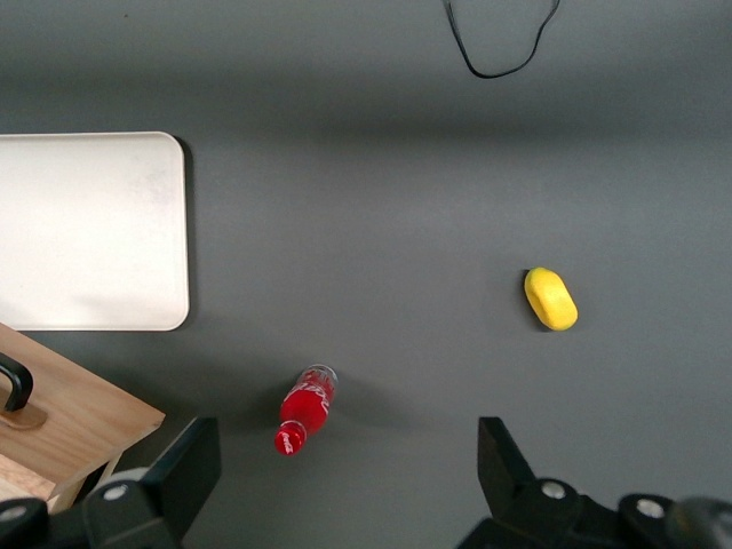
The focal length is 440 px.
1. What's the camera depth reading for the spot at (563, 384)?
Roughly 60.1 cm.
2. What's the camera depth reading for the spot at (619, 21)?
Roughly 56.8 cm.
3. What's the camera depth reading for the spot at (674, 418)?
Roughly 60.0 cm.
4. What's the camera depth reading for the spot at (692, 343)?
Roughly 59.2 cm.
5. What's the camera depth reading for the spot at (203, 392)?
Roughly 61.9 cm.
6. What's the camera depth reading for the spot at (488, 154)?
Roughly 58.3 cm.
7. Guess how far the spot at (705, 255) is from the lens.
Roughly 58.4 cm.
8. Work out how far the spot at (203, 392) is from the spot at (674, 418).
Roughly 65.5 cm.
